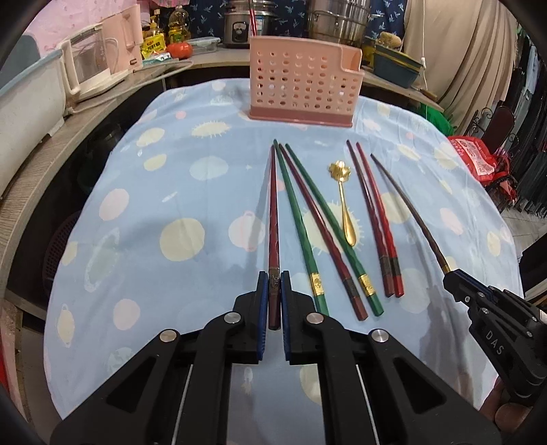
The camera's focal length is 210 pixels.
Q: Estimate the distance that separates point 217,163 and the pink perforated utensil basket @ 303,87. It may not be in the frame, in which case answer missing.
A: 18 centimetres
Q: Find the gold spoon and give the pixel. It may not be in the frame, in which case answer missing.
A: 345,208
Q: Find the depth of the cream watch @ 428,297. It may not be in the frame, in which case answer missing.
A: missing
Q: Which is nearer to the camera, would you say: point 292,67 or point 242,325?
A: point 242,325
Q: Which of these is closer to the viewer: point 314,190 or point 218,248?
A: point 218,248
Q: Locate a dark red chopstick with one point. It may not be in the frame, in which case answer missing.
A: 273,212
